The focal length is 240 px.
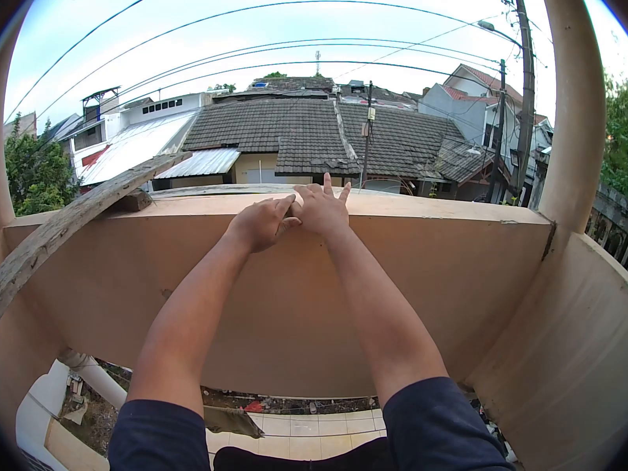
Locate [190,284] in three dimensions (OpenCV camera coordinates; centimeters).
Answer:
(-17.0, 6.7, 29.5)

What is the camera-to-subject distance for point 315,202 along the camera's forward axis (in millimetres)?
449

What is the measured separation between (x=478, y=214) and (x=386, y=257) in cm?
28.2

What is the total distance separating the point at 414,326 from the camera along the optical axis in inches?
10.03

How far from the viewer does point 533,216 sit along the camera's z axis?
1.822ft

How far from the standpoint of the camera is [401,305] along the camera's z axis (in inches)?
10.96

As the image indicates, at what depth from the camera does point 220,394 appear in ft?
10.374

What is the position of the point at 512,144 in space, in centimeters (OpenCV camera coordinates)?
(339.1, -157.2, 285.3)

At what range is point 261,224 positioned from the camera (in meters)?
0.420

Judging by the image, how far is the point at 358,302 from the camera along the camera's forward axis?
0.308m

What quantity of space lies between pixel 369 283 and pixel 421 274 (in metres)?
0.350

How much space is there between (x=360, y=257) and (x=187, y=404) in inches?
11.79

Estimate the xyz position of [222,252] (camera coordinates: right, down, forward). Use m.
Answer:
(-0.143, 0.026, 0.358)

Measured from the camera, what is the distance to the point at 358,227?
1.635 ft

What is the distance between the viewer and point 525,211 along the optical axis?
565 millimetres
